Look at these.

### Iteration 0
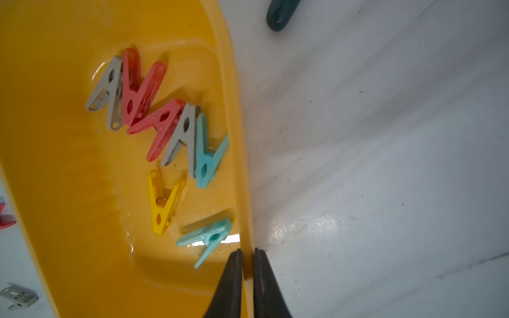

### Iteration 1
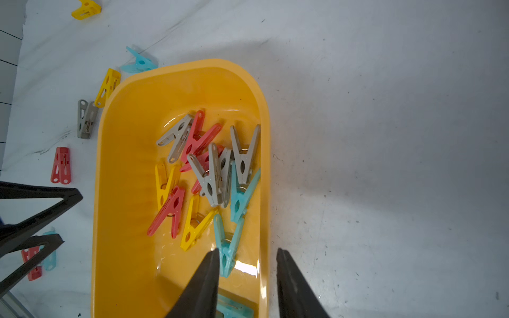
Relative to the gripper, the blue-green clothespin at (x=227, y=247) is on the left.
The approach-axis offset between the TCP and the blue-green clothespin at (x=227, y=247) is 2.3 in.
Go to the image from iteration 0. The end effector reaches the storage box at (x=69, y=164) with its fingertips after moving 6.2 in left, 0.6 in up and 2.9 in forward.
